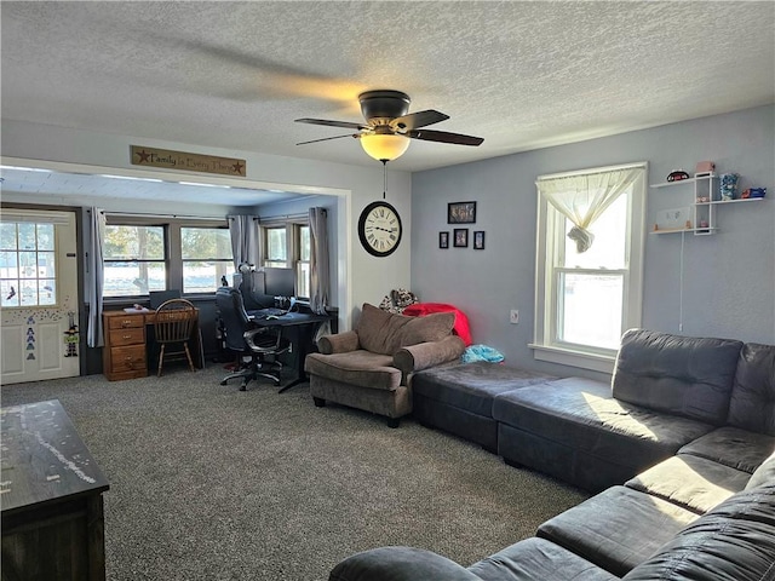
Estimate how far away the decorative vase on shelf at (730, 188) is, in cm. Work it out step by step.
Opposite edges: (728, 173), (728, 200)
True size: about 17.3 cm
Size in pixels = 200 - 173 = 27 px
Focal length: about 500 px
Depth = focal length * true size / size in pixels = 500 * 17.3 / 27 = 320.4 cm
